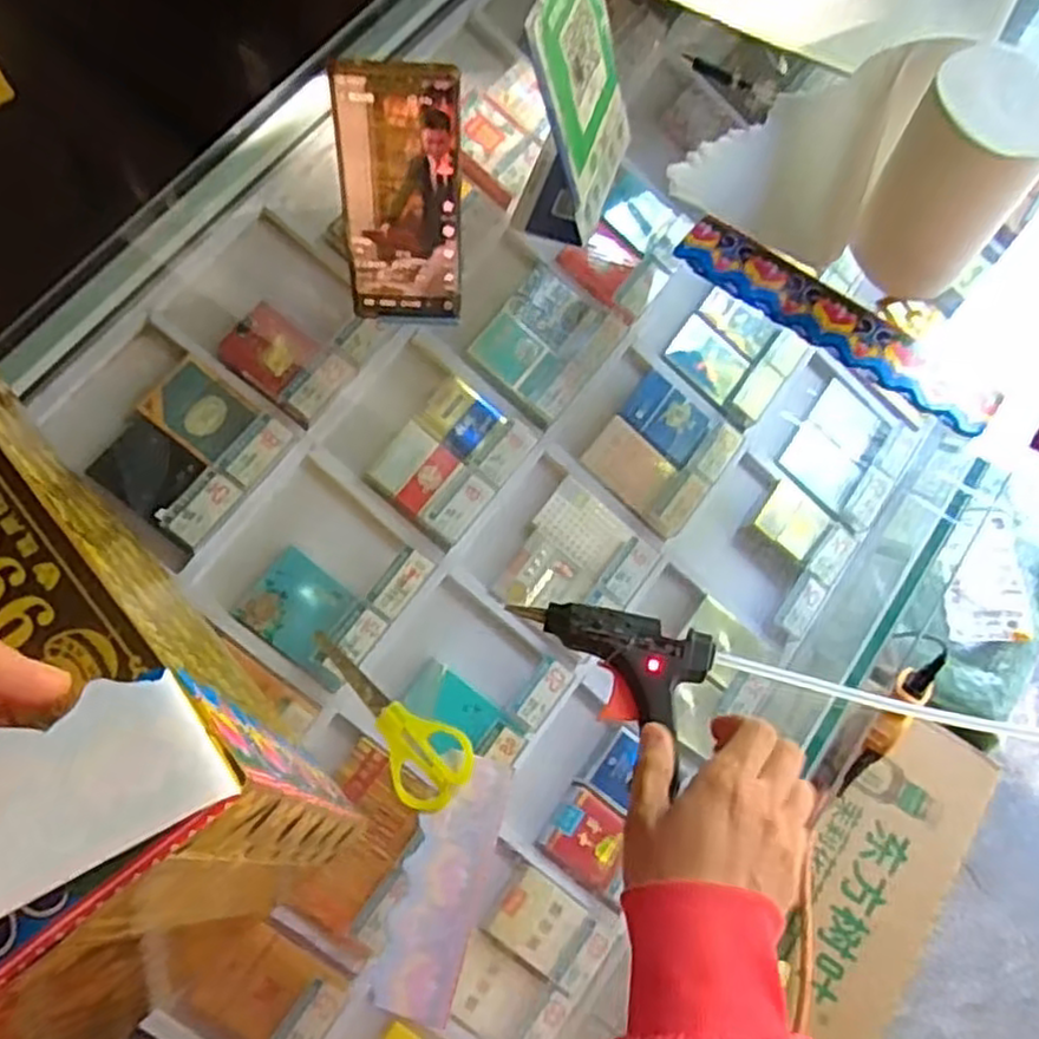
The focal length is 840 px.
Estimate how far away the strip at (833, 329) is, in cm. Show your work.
Opposite edges: (688, 234), (988, 418)
Real size parallel to the image plane ≈ 25.0 cm
Size in the image = sqrt((988 - 688)^2 + (418 - 234)^2) = 352 px
Distance from the camera = focal length * real size / size in the image = 840 * 25.0 / 352 = 59.7 cm
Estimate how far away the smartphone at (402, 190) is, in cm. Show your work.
Opposite edges: (395, 61), (393, 318)
Real size parallel to the image plane ≈ 16.2 cm
Size in the image = sqrt((395 - 393)^2 + (318 - 61)^2) = 257 px
Distance from the camera = focal length * real size / size in the image = 840 * 16.2 / 257 = 52.9 cm
